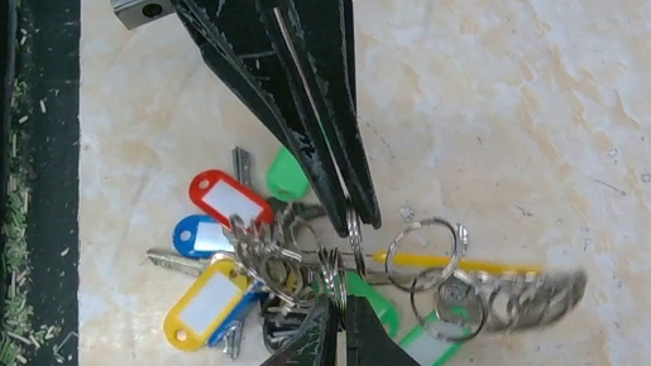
Prompt: Does the red-tagged key at (215, 191) come in narrower than 8 millimetres? Write 1 for yes and 0 for no.
Response: 0

Prompt: The yellow tag at (215, 293) is the goal: which vertical direction on screen gets the red-tagged key at (215, 191) there?
Response: down

Prompt: is the yellow tag at (215, 293) too wide for a gripper opening of 10 millimetres? Write 1 for yes and 0 for no.
Response: 1

